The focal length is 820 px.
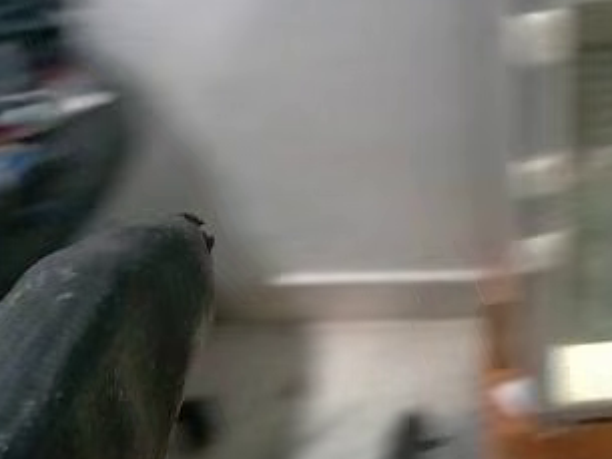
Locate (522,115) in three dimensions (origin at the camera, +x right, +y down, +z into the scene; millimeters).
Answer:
(170, -89, 617)

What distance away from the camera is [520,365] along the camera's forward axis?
2.612 feet

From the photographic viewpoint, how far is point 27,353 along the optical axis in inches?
2.69

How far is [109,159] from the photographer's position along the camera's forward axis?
95.4 centimetres

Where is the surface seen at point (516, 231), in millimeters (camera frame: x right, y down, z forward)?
(194, 2, 725)

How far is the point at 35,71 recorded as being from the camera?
3.172ft

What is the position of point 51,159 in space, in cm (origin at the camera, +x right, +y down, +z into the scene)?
(-26.9, -7.6, 90.8)

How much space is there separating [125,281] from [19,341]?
1.2cm

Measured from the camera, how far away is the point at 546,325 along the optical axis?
741 millimetres

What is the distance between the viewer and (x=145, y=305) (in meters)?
0.08

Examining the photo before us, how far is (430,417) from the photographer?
109.0cm

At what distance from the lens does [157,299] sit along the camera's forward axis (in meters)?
0.09

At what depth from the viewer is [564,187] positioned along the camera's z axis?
2.175 ft
